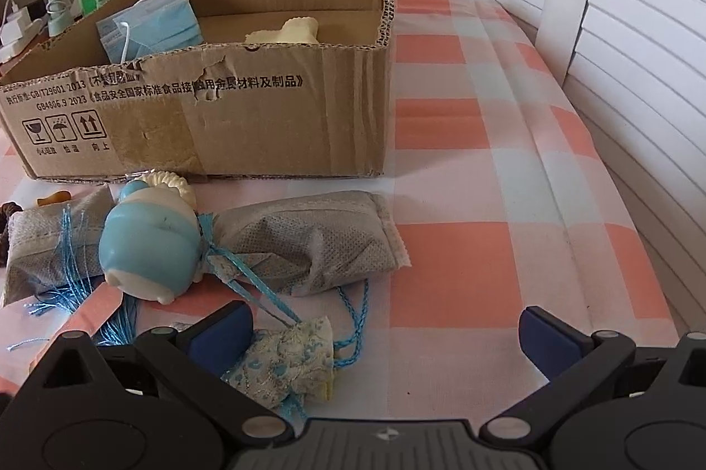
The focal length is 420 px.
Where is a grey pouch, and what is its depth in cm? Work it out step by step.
Location: (304, 245)
Opposite edges: (240, 257), (395, 226)
Apparent size = √((395 − 240)² + (257 − 226)²) = 158 px
Physical size ≈ 6.3 cm
Distance from the camera = focal length × physical size / apparent size = 420 × 6.3 / 158 = 16.7 cm
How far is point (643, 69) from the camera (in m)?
0.267
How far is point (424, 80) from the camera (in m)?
0.284
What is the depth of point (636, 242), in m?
0.187
